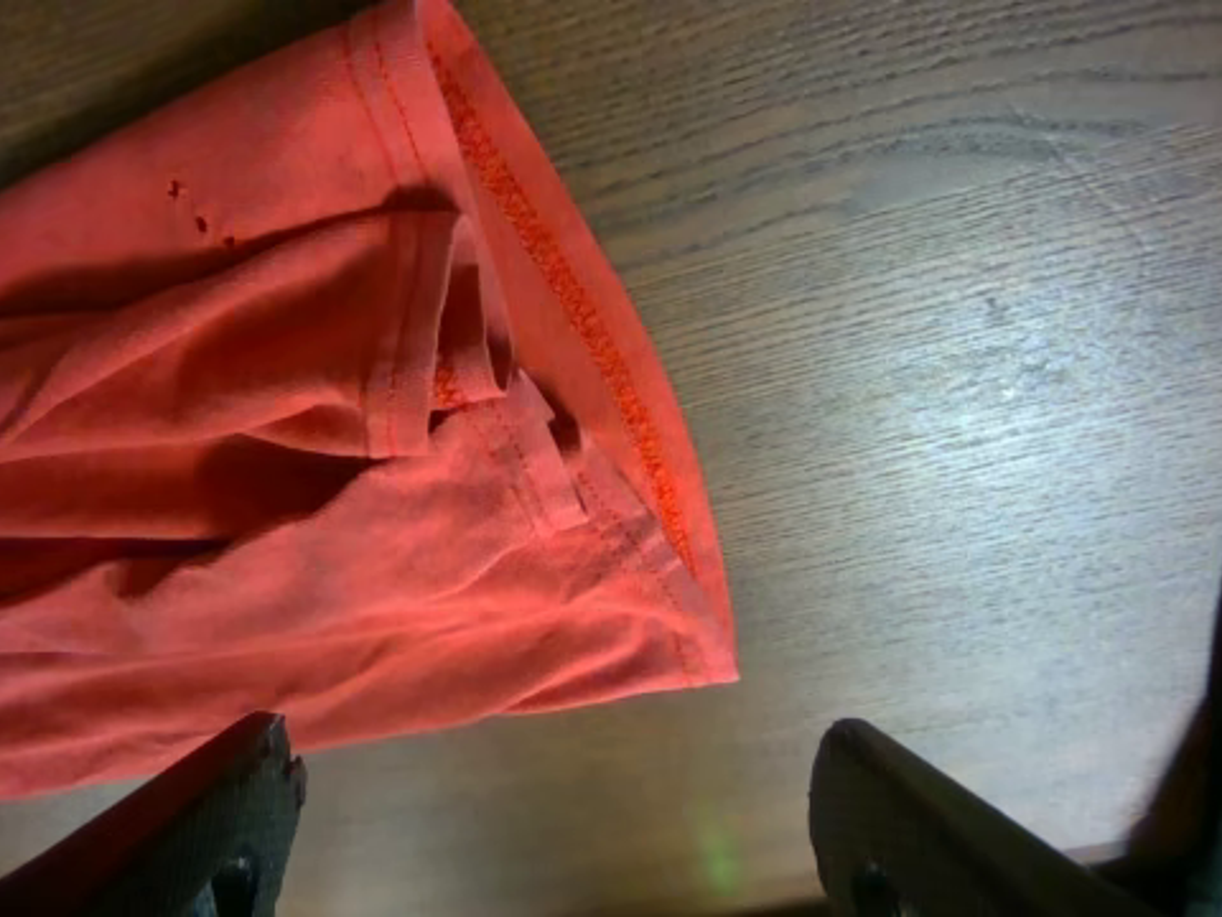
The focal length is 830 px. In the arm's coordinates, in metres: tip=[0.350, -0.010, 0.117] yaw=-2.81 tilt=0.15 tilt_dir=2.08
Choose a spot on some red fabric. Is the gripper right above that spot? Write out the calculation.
Red fabric: pixel (217, 444)
Going straight down, the gripper lands at: (543, 329)
Gap right in the picture ≈ -0.082 m
Gap up in the picture ≈ -0.030 m
Picture right, in the arm's axes = (cos(yaw), sin(yaw)) = (cos(-2.81), sin(-2.81)) = (-0.946, -0.326)
Picture up, in the arm's axes = (-sin(yaw), cos(yaw)) = (0.326, -0.946)
Move = gap right * picture right + gap up * picture up = -0.082 * (-0.946, -0.326) + (-0.030) * (0.326, -0.946) = (0.068, 0.055) m
Goal = tip + move = (0.350, -0.010) + (0.068, 0.055) = (0.418, 0.045) m
Length of the move = sqrt(0.068^2 + 0.055^2) = 0.087 m
Lined up (within 0.02 m)? 0.087 >= 0.02, so no
